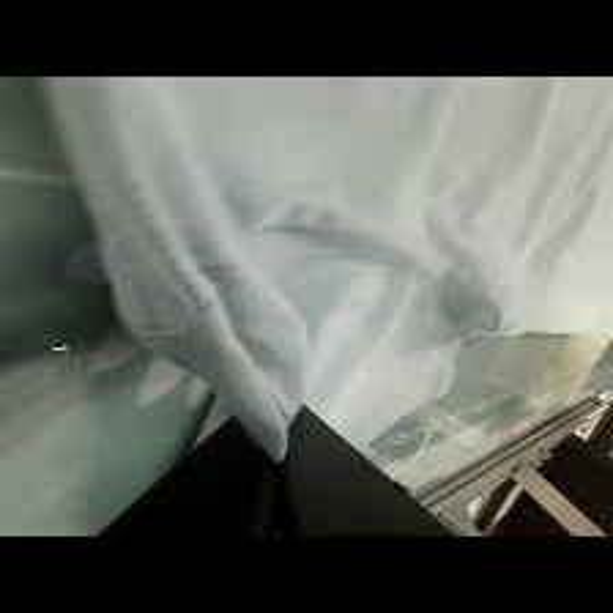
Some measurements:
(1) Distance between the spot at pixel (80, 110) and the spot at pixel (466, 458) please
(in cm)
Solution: 41.8 cm
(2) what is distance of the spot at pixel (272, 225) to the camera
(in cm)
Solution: 17.3 cm
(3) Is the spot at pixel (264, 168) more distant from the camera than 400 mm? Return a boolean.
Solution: False
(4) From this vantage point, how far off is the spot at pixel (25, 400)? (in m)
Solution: 0.147 m
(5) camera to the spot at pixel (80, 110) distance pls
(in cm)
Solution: 11.5 cm
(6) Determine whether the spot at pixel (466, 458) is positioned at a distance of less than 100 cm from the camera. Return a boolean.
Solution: True
